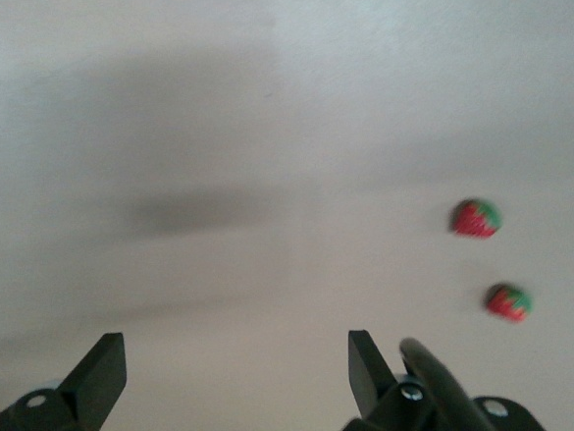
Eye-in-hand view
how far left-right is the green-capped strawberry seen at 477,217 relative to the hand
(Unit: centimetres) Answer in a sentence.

Compared with the fingertips, the green-capped strawberry seen at 477,217 sits off to the side by 19.7 centimeters to the right.

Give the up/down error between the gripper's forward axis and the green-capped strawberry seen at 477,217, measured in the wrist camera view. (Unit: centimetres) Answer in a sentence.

In the wrist view, the vertical jog that puts the tool tip in line with the green-capped strawberry seen at 477,217 is 2.3 centimeters up.

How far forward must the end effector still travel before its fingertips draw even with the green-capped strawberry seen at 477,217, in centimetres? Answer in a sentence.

Ignoring sideways offset, the green-capped strawberry seen at 477,217 is ahead of the fingertips along the gripper's pointing direction by 16.3 centimeters.

